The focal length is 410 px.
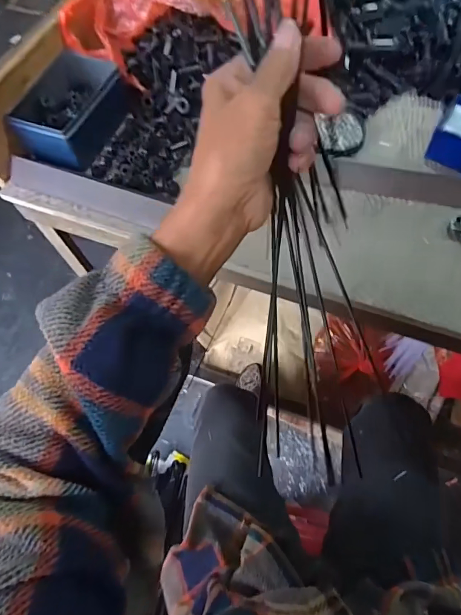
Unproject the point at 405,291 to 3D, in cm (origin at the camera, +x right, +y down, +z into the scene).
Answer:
(20.4, -1.7, 46.2)

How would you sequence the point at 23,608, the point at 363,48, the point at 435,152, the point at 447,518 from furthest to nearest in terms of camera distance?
the point at 447,518 → the point at 363,48 → the point at 435,152 → the point at 23,608

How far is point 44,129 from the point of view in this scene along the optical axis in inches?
23.25

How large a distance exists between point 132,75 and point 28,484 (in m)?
0.600

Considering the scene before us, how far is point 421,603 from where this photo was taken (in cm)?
40.2

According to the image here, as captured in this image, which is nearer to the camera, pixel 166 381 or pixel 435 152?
pixel 166 381

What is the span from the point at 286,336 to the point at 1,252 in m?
1.368

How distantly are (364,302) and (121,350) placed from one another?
31.4 centimetres

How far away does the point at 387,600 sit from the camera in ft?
1.264

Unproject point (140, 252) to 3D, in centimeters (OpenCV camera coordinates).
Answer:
(-4.9, -2.9, 23.8)

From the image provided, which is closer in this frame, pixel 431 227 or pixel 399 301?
pixel 399 301

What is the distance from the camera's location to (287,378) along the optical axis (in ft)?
3.832

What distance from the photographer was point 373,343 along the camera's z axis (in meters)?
1.124

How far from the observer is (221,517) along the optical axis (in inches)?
20.55

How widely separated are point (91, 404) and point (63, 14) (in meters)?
0.635

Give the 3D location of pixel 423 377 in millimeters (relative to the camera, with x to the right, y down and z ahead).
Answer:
(569, 208, 1141)

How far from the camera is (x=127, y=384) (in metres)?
0.236

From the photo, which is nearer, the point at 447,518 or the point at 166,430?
the point at 447,518

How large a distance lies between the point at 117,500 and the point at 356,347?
0.953 metres

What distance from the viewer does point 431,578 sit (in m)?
0.455

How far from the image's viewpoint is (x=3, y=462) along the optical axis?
23.4 centimetres

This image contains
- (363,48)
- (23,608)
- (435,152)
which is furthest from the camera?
(363,48)

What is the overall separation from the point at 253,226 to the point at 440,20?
2.072 feet
